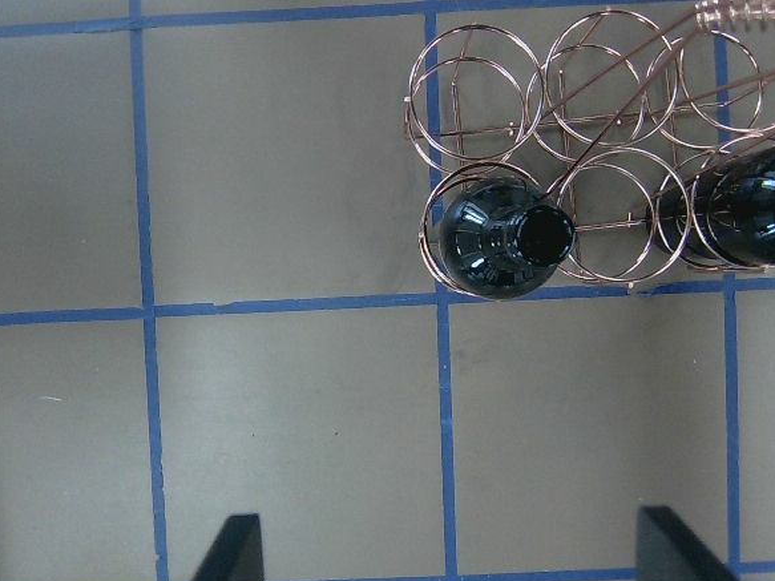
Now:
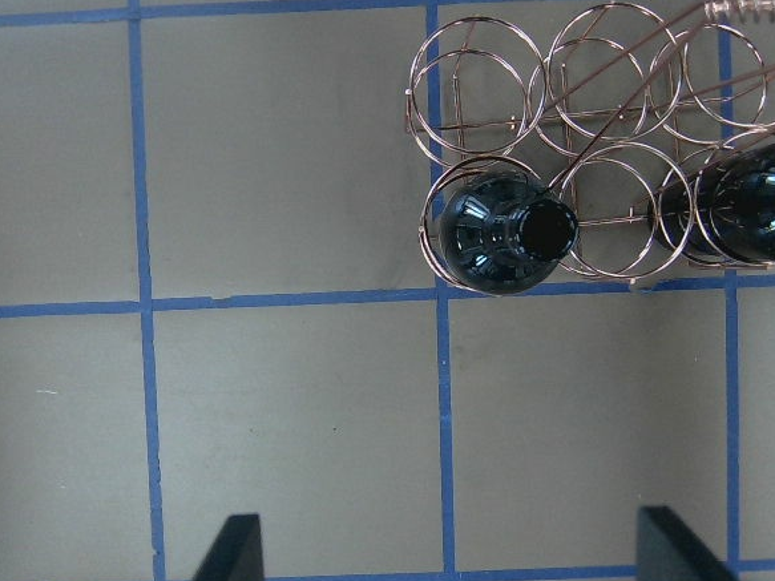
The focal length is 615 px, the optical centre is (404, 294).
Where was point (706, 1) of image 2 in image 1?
[698, 11]
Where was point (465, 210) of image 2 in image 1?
[464, 216]
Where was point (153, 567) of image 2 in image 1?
[156, 572]
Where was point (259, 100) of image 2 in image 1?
[260, 108]
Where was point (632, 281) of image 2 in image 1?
[630, 285]
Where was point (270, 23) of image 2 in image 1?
[270, 32]
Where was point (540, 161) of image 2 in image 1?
[538, 167]
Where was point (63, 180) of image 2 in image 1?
[66, 188]
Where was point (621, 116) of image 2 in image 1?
[619, 121]
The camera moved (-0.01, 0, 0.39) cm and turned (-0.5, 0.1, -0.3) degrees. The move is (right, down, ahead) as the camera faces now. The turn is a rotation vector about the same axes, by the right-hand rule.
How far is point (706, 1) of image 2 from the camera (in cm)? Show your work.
Match in image 1: (698, 11)
Lens distortion: small
Without the rotation = (698, 11) rotated by (0.5, -0.1, 0.3) degrees = (699, 6)
Disparity in x = 699 - 706 = -7 px, too small to triangulate
Depth by eye ≈ 19.0 cm
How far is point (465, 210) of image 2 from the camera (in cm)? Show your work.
Match in image 1: (464, 216)
Lens distortion: small
Without the rotation = (464, 216) rotated by (0.5, -0.1, 0.3) degrees = (463, 211)
Disparity in x = 463 - 465 = -2 px, too small to triangulate
Depth by eye ≈ 34.0 cm
